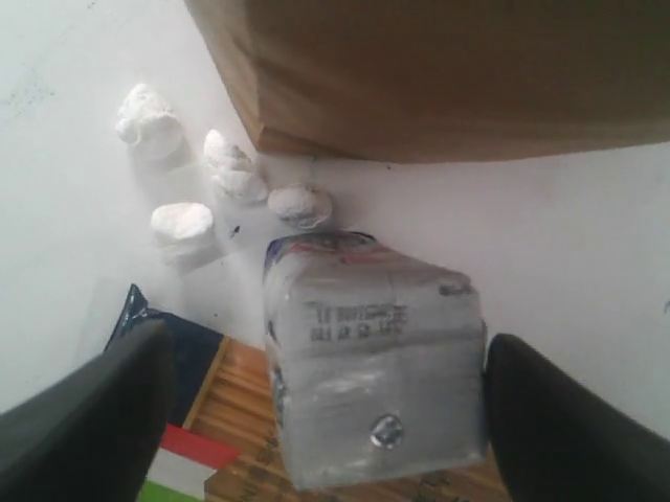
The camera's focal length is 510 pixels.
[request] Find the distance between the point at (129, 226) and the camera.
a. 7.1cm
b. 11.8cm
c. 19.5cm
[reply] c
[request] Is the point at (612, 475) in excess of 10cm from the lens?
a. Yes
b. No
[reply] b
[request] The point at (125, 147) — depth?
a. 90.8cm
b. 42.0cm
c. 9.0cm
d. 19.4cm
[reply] d
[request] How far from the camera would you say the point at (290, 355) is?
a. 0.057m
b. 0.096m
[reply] b
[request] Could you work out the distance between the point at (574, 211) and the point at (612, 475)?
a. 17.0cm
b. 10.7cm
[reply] a
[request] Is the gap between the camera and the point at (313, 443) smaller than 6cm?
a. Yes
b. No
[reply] b
